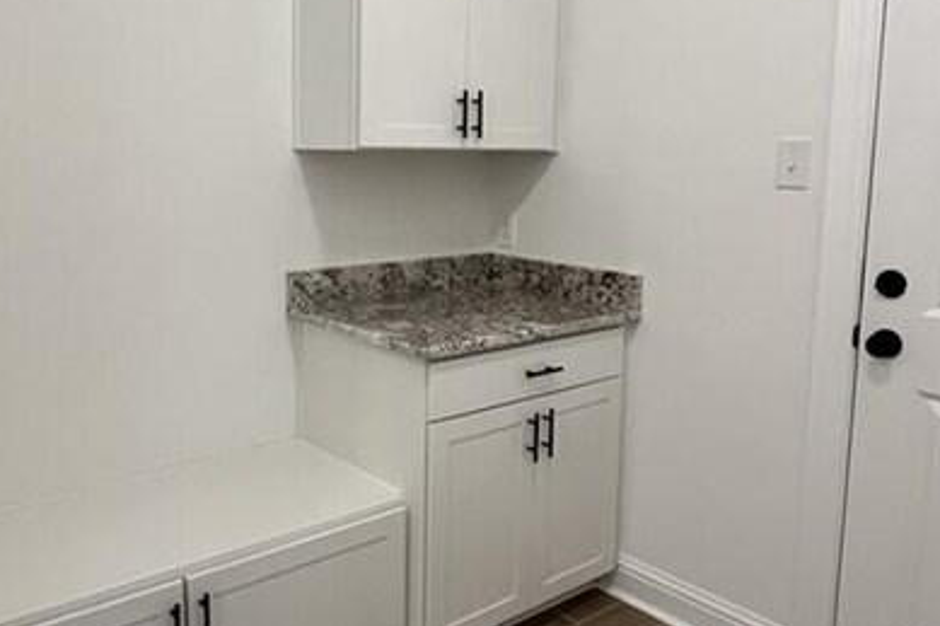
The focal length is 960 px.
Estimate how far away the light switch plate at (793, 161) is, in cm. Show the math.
Endpoints: (793, 138), (793, 191)
Real size ≈ 12.9 cm
Size in the image = 191 - 138 = 53 px
Depth = focal length * real size / size in the image = 960 * 12.9 / 53 = 233.7 cm
